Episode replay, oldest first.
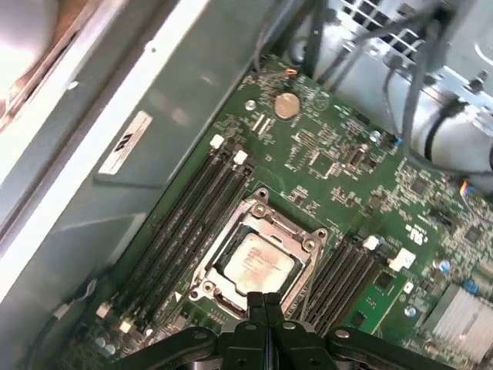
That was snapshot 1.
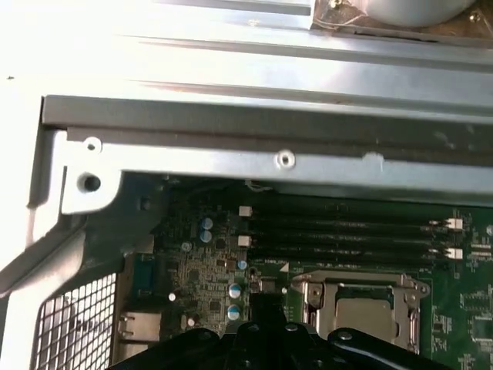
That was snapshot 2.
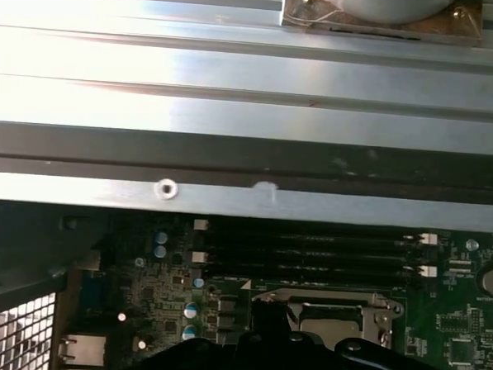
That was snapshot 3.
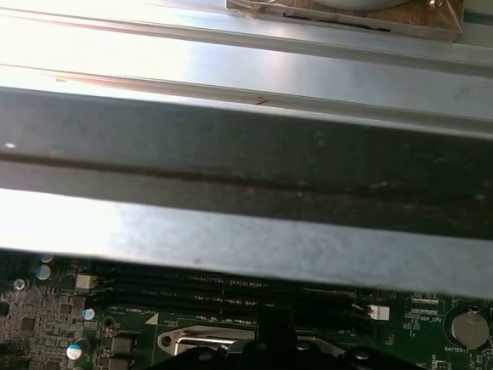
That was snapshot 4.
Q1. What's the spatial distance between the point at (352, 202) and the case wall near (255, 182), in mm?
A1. Straight line: 12 mm.

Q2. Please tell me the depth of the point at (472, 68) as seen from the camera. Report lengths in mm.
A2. The camera is 228 mm from the point at (472, 68).

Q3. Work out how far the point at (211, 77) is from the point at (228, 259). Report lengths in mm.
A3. That's roughly 205 mm.

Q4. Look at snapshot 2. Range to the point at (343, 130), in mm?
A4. It's roughly 78 mm from the lens.

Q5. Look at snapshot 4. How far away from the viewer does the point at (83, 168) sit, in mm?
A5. 39 mm from the camera.

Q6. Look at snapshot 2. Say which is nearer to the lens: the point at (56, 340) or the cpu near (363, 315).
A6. I'd say the point at (56, 340).

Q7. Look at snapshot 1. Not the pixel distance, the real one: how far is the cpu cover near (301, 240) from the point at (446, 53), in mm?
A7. It comes to 147 mm.

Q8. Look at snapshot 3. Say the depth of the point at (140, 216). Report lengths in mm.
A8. It's 223 mm away.

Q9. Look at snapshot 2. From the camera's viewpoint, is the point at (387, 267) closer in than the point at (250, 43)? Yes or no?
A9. Yes.

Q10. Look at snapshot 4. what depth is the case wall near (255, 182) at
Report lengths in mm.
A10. Roughly 38 mm from the viewpoint.

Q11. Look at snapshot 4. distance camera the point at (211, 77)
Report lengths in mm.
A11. That's 226 mm.

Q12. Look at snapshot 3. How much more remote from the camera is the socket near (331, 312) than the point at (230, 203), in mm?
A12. Around 138 mm, I think.

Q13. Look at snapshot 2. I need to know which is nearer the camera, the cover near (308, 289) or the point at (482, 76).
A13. The cover near (308, 289), I think.

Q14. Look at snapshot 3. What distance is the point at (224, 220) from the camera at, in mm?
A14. The depth is 215 mm.

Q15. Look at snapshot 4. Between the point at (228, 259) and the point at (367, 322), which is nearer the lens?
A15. The point at (228, 259).

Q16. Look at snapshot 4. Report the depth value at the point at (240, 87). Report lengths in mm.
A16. Looks like 225 mm.

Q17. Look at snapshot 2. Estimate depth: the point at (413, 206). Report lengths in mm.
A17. Its depth is about 227 mm.

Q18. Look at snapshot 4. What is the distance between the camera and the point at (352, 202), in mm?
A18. 39 mm.

